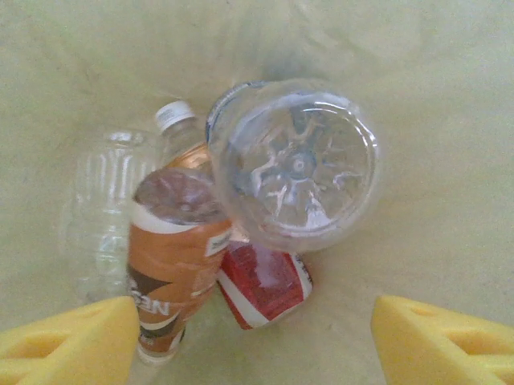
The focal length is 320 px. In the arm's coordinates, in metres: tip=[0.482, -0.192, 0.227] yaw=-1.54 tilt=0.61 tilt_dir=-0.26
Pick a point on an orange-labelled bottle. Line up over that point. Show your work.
Orange-labelled bottle: pixel (173, 257)
Going straight down, the gripper lands at: (220, 272)
Offset right in the image ≈ -0.029 m
Offset up in the image ≈ 0.011 m
Image right, in the arm's axes = (cos(yaw), sin(yaw)) = (cos(-1.54), sin(-1.54)) = (0.031, -1.000)
Image up, in the arm's axes = (-sin(yaw), cos(yaw)) = (1.000, 0.031)
Move = offset right × image right + offset up × image up = -0.029 × (0.031, -1.000) + 0.011 × (1.000, 0.031) = (0.010, 0.029) m
New position = tip + move = (0.482, -0.192) + (0.010, 0.029) = (0.492, -0.163) m
Length of the move = √(0.010² + 0.029²) = 0.031 m
Lined up before moving (within 0.02 m)? 0.031 ≥ 0.02, so no
